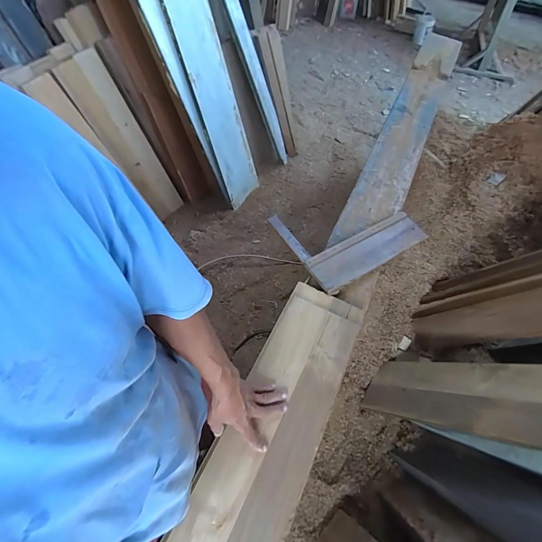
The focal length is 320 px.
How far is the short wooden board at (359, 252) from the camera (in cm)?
93.3
